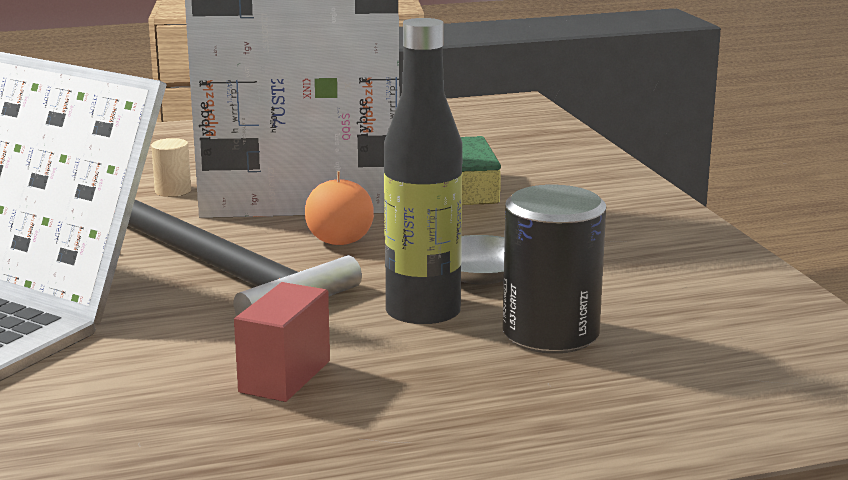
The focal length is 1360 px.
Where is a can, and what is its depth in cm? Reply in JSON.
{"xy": [553, 268], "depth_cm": 97.8}
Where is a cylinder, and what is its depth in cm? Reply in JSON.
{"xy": [171, 167], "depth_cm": 131.9}
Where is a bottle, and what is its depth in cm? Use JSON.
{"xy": [423, 187], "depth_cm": 101.4}
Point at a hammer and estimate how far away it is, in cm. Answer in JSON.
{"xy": [241, 258], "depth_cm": 112.1}
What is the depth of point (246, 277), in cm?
111.6
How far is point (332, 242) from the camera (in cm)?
119.6
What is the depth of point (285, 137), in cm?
125.2
